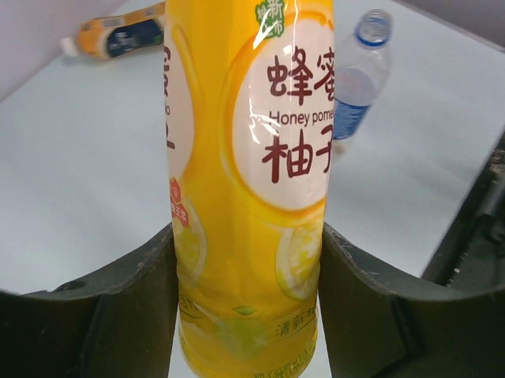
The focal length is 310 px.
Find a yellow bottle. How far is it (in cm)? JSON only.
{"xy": [249, 72], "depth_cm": 8.0}
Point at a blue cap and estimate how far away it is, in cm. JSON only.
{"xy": [372, 31], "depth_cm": 27.1}
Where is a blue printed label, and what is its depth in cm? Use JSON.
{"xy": [349, 116], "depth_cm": 35.8}
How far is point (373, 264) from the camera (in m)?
0.092
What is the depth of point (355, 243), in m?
0.428
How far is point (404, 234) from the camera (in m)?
0.432
